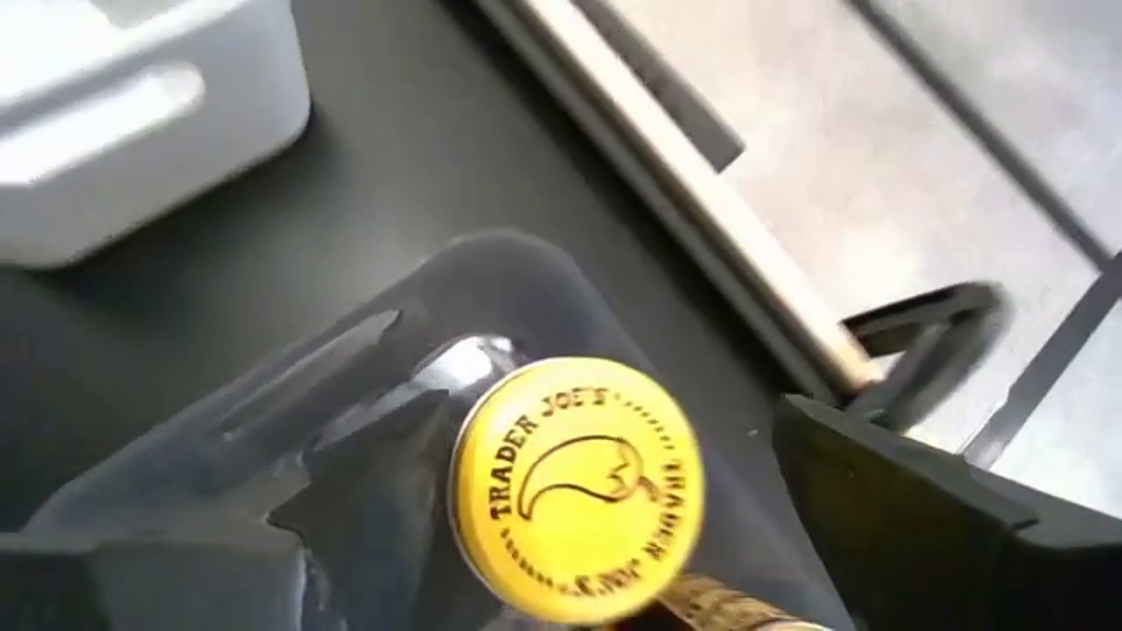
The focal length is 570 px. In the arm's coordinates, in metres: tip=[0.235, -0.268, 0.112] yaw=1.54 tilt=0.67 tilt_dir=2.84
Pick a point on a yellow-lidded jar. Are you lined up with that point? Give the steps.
Yellow-lidded jar: at (579, 496)
Spot straight below the gripper: (533, 451)
Error right in the picture ≈ -0.012 m (as if seen from straight overhead; perspective puts the point's pixel right of the landing spot)
Error up in the picture ≈ -0.014 m
Picture right, in the arm's axes = (cos(yaw), sin(yaw)) = (cos(1.54), sin(1.54)) = (0.031, 1.000)
Picture up, in the arm's axes = (-sin(yaw), cos(yaw)) = (-1.000, 0.031)
Move = error right · picture right + error up · picture up = -0.012 · (0.031, 1.000) + (-0.014) · (-1.000, 0.031) = (0.014, -0.012) m
New position = tip + move = (0.235, -0.268) + (0.014, -0.012) = (0.249, -0.280) m
Distance to move = √(0.014² + (-0.012)²) = 0.018 m
Lined up (within 0.02 m)? 0.018 < 0.02, so yes
